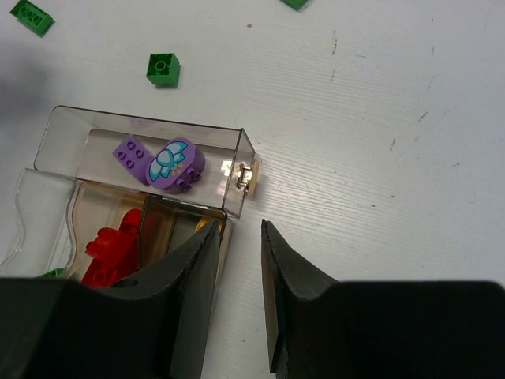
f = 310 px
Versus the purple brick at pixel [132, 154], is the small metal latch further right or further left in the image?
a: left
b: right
b
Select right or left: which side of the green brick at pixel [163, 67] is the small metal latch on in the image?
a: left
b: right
b
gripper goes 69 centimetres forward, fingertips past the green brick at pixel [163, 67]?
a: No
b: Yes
b
